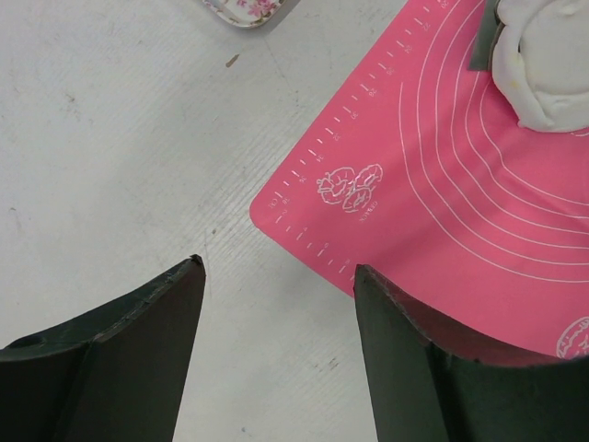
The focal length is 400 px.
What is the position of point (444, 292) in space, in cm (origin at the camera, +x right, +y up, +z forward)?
(10.7, -5.1, 28.4)

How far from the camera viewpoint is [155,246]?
29.5cm

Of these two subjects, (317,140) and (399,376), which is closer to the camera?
(399,376)

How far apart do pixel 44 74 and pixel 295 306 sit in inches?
10.02

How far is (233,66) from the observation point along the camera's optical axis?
0.936ft

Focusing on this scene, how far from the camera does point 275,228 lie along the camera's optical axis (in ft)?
0.949

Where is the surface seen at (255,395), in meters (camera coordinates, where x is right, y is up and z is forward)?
(-0.029, -0.131, 0.296)

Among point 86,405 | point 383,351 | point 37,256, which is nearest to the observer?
point 86,405

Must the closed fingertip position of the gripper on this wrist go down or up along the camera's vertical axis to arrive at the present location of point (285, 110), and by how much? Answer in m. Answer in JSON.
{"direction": "up", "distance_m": 0.097}

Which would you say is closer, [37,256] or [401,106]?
[401,106]

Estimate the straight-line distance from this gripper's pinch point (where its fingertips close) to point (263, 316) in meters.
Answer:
0.154

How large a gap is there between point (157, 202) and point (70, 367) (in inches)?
9.57

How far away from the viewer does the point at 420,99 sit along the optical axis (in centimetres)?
27.8

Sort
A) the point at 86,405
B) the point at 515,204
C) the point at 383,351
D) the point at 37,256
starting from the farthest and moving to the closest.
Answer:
the point at 37,256 → the point at 515,204 → the point at 383,351 → the point at 86,405

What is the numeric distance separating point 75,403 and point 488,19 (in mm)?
295

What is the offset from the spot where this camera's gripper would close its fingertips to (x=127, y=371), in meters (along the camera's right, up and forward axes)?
(-0.029, -0.013, -0.065)

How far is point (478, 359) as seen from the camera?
0.212 feet

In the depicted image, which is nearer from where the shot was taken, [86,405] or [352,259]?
[86,405]

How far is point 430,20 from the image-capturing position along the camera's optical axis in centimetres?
27.5

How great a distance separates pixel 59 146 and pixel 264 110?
15.7cm

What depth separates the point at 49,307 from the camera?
0.993 feet

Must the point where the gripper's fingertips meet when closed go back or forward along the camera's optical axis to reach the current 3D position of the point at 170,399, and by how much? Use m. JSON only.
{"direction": "back", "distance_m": 0.035}

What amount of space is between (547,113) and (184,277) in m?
0.255

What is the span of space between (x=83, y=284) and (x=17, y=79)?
0.162 m

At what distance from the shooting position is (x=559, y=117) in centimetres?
25.8

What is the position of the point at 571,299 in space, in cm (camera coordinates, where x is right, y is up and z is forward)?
(19.5, -5.5, 27.8)

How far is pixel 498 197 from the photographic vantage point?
0.278 m
